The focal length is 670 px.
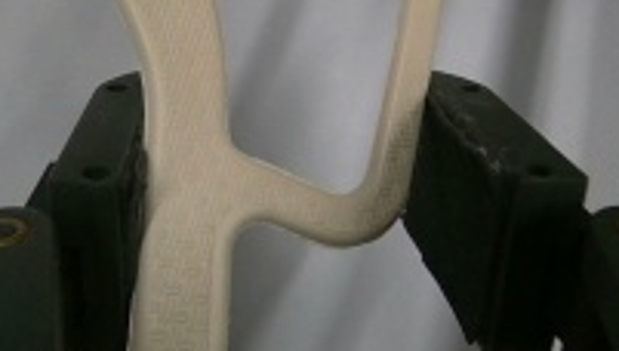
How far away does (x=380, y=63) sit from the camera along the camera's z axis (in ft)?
0.451

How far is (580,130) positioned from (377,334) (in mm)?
67

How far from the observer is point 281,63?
129mm

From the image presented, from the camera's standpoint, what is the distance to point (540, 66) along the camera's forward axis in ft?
0.500

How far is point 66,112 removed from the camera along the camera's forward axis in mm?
113

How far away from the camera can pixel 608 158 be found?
154mm

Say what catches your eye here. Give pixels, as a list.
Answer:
- hanger (189,66)

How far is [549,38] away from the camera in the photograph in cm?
15.5

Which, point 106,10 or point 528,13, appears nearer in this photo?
point 106,10

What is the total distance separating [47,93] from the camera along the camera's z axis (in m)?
0.112

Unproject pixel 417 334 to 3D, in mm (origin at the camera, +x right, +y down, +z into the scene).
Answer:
(20, 29, 129)

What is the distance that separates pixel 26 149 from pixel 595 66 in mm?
125

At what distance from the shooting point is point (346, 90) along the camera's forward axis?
133mm

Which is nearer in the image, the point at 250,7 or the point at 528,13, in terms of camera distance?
the point at 250,7

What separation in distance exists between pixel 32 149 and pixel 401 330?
74 millimetres

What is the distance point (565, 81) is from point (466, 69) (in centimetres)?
2.6

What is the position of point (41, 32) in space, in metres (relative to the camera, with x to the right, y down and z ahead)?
(-0.048, -0.026, 0.114)
